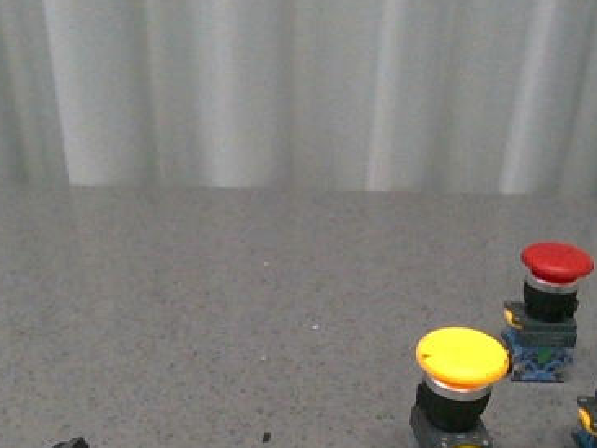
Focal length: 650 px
A gripper closing on the yellow button at pixel x=462, y=357 needs an opening of about 1.5 in.
Out of the yellow button at pixel x=462, y=357 and the red-capped button at pixel x=557, y=263, closest to the camera is the yellow button.
